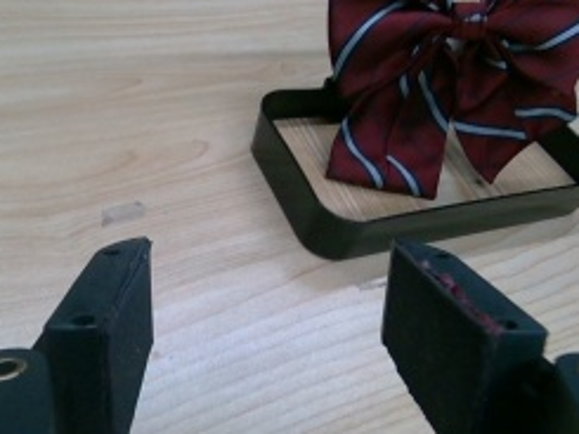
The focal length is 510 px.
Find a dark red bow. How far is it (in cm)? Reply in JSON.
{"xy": [469, 67], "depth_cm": 25.6}
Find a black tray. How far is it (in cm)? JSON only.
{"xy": [336, 237], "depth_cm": 24.0}
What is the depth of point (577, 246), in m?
0.296
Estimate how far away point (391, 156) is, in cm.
27.7
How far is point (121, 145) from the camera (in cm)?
27.6
